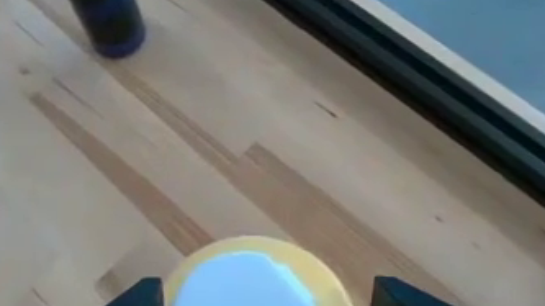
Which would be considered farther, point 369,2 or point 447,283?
point 369,2

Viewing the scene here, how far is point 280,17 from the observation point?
32.9 centimetres

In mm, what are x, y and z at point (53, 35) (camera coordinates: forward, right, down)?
(326, -137, -73)

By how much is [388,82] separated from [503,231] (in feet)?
0.33

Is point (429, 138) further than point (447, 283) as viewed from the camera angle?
Yes

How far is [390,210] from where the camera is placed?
278mm

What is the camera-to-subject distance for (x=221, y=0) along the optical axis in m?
0.34

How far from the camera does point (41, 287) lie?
25.8 centimetres

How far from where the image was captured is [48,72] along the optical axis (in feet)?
1.03

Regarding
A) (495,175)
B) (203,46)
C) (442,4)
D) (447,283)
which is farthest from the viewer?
(442,4)

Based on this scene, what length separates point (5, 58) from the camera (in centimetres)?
31.8

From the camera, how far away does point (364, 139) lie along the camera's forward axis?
0.968ft

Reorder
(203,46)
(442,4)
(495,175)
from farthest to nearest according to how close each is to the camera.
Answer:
1. (442,4)
2. (203,46)
3. (495,175)

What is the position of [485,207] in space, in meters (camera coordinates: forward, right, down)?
(0.279, 0.108, 0.028)

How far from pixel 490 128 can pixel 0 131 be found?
269mm

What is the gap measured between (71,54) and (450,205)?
0.23 m

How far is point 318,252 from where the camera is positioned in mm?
268

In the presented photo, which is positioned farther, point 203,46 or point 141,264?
point 203,46

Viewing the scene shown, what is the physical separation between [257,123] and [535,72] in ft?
4.08

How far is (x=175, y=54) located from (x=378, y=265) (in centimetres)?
16.8

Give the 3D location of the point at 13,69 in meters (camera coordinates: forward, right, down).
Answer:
(0.315, -0.158, -0.051)

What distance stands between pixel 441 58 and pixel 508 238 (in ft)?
0.34

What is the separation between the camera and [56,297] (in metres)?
0.26
